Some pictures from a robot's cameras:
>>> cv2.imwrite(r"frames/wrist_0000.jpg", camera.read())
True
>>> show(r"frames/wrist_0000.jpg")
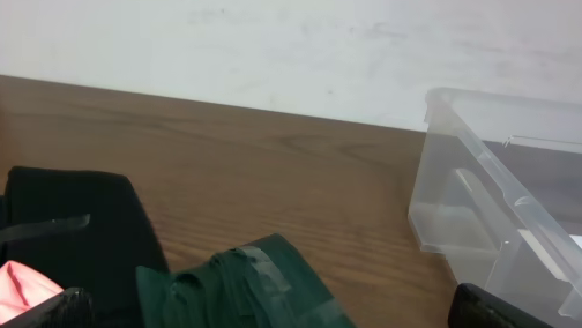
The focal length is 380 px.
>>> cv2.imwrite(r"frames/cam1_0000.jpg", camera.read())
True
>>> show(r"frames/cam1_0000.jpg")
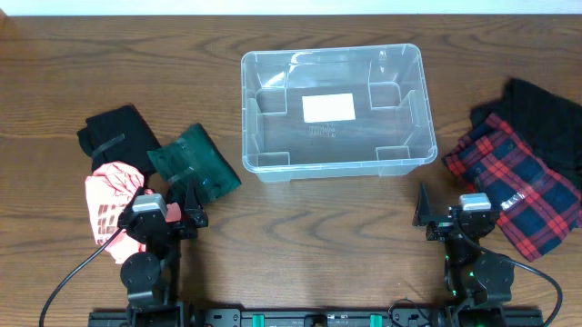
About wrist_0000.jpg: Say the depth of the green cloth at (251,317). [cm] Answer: 22.0
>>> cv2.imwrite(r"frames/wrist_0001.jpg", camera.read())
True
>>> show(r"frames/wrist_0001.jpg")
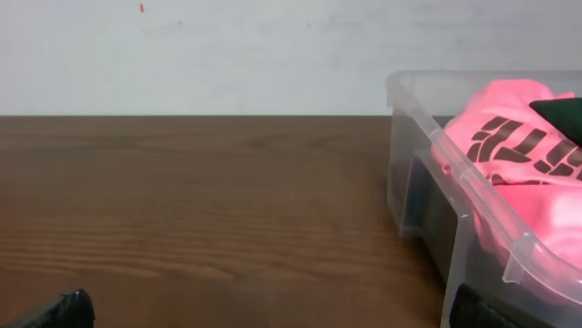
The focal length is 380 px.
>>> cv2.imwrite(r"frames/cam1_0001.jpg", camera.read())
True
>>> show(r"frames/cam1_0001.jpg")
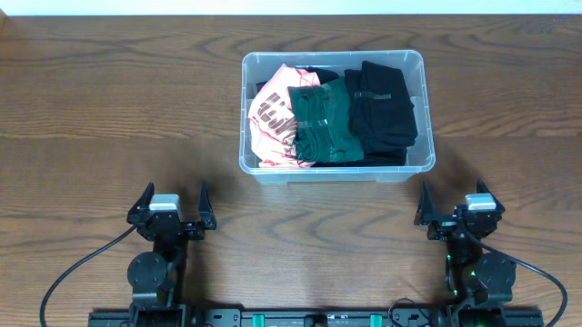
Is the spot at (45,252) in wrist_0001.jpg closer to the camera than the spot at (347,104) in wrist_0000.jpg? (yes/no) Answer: Yes
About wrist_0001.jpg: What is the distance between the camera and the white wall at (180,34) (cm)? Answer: 54.7
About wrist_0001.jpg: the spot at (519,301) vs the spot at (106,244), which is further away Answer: spot at (106,244)
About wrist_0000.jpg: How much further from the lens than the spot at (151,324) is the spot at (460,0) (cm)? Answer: 29.3
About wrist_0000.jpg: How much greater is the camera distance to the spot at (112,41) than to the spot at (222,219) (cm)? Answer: 20.5
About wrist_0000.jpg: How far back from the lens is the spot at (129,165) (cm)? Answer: 42.6
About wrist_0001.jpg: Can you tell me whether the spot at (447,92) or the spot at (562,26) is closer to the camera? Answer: spot at (447,92)
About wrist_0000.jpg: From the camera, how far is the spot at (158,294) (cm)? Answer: 23.1
